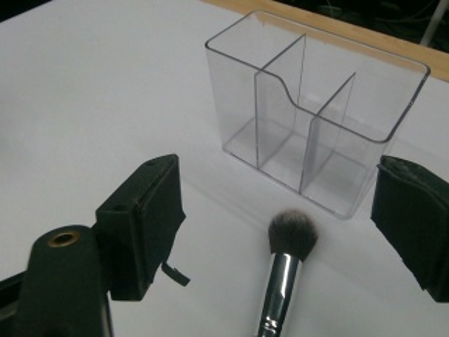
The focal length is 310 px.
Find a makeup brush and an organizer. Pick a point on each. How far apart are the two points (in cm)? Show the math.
Makeup brush: at (292, 228), depth: about 20.2 cm
Organizer: at (315, 91), depth: about 23.9 cm
Difference across the image: about 10.2 cm
Depth difference = 23.9 - 20.2 = 3.7 cm
Straight-line distance = sqrt(difference across the image^2 + depth difference^2) = sqrt(10.2^2 + 3.7^2) = 10.9 cm
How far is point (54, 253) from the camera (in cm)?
6.1
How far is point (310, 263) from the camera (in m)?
0.211
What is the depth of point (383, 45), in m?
0.413
